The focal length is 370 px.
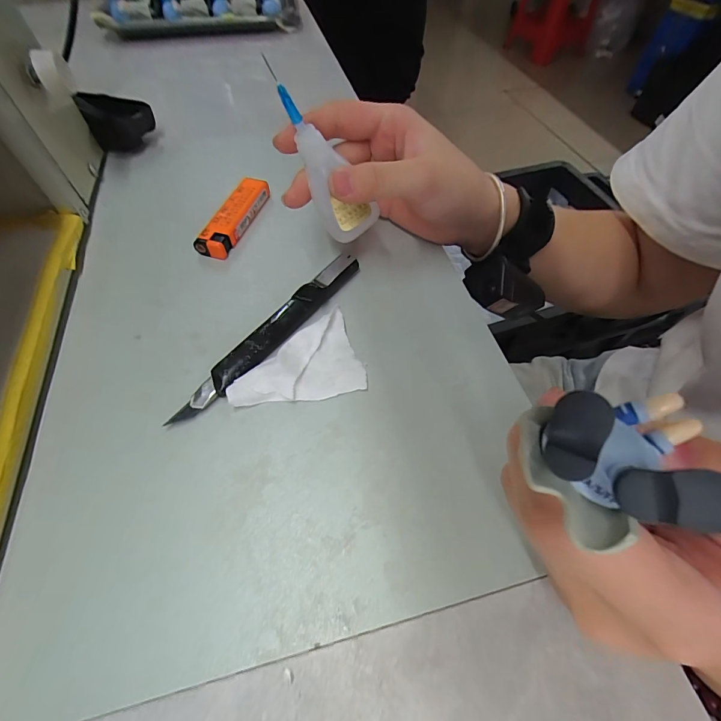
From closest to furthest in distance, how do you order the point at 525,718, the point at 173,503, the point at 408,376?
the point at 525,718
the point at 173,503
the point at 408,376

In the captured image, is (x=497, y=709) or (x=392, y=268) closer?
(x=497, y=709)

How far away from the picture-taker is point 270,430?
0.190 metres

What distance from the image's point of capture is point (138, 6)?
17.66 inches

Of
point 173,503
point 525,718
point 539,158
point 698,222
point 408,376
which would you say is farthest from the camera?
point 539,158

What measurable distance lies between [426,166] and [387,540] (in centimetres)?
19.5

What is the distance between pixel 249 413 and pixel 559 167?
0.908m

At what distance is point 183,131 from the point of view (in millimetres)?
592

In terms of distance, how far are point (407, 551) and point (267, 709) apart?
74 millimetres

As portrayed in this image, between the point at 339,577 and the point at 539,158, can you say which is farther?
the point at 539,158

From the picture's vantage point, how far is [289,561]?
15.8cm

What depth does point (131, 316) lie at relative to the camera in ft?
0.758

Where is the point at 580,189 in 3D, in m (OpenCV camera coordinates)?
(0.495, -0.385, 0.825)

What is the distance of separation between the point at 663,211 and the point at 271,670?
13.74 inches

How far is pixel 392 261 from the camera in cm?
26.0

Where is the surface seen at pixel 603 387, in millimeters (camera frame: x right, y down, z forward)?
(227, 26, 342)

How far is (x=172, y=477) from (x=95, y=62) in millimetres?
619

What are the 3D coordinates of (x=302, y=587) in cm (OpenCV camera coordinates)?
(-2.4, 9.5, 15.3)

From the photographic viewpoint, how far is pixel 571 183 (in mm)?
822

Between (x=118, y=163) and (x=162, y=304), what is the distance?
0.183 m

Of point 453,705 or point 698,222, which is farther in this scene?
point 698,222

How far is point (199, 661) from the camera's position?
0.461ft

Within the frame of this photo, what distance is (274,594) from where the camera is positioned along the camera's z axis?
15.2 centimetres
